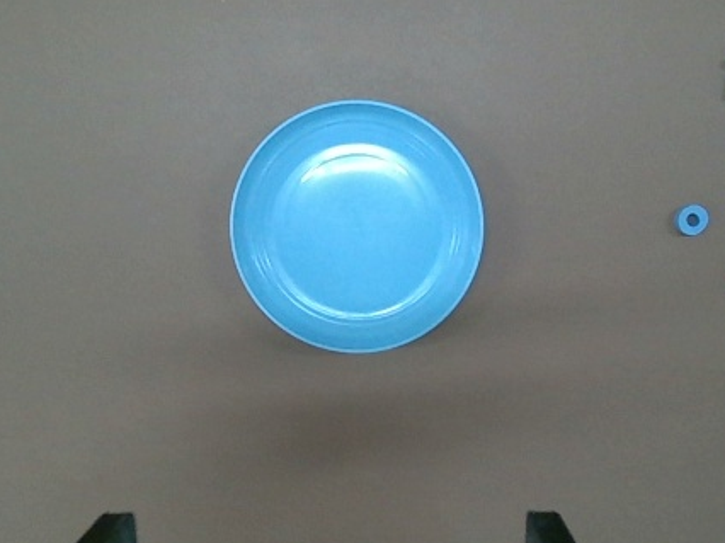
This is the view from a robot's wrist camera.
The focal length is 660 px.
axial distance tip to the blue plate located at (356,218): 14.8 in
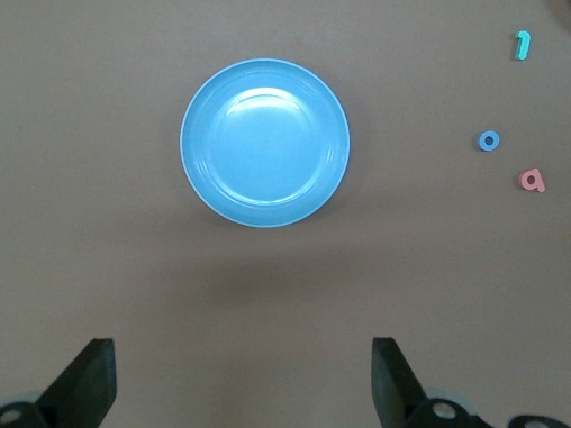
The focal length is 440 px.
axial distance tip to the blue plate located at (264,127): 14.5 in
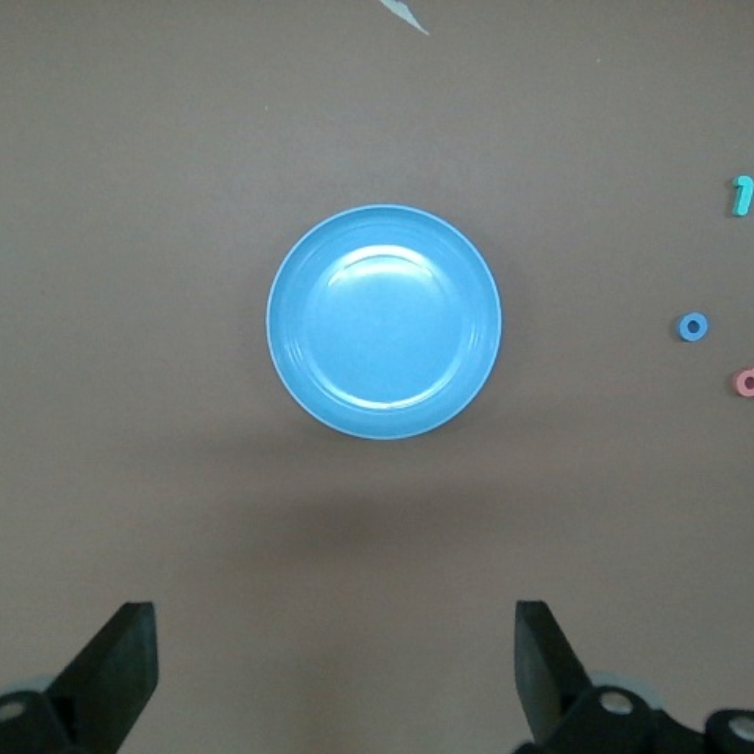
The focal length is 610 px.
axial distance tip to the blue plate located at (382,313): 14.8 in
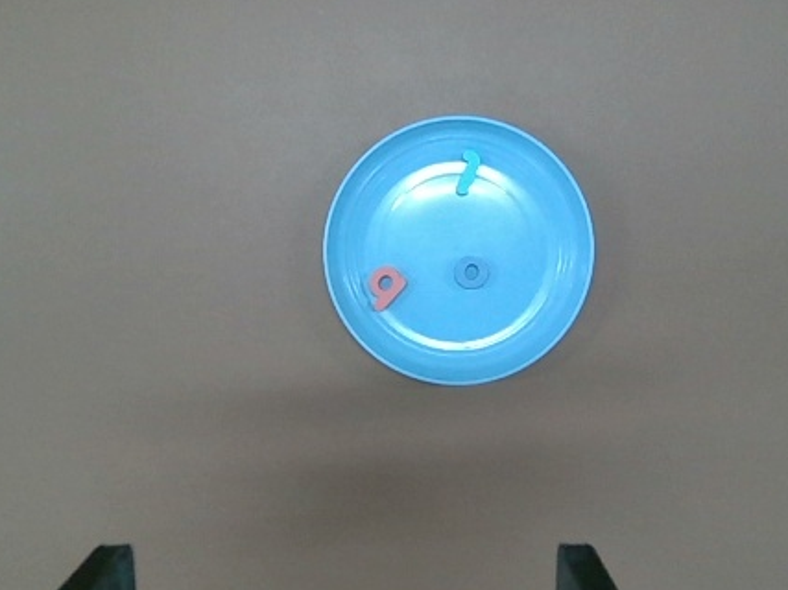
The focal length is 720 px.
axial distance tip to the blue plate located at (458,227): 15.1 in
